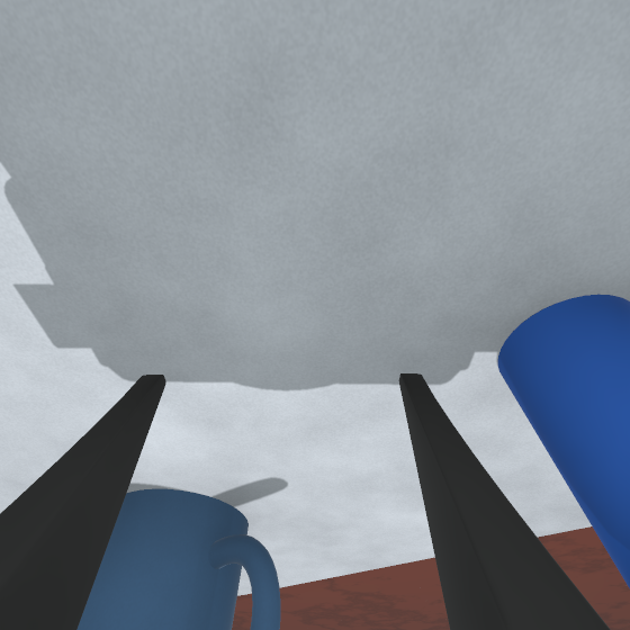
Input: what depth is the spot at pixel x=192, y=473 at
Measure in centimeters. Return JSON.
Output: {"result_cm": 14}
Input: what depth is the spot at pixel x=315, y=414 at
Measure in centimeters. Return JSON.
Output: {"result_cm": 11}
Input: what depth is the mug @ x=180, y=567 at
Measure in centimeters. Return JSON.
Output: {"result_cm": 13}
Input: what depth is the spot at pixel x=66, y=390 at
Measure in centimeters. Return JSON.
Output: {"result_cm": 11}
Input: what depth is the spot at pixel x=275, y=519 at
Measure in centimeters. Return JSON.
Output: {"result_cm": 16}
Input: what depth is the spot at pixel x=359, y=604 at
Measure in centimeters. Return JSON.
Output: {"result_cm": 27}
